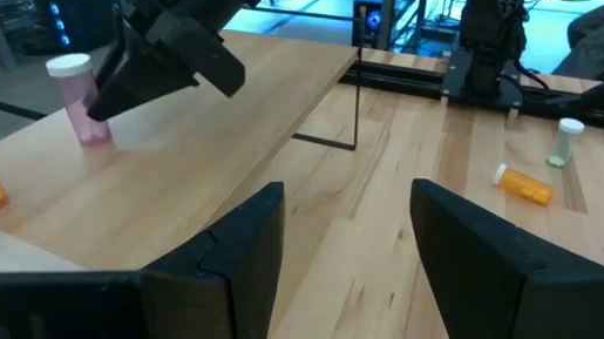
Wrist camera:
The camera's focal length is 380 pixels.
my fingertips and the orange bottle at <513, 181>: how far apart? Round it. approx. 41 cm
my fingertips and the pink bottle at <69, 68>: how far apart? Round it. approx. 23 cm
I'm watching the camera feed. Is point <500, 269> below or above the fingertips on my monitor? below
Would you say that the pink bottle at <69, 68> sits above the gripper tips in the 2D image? yes
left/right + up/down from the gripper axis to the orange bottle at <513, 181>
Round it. 23 cm right; 15 cm down
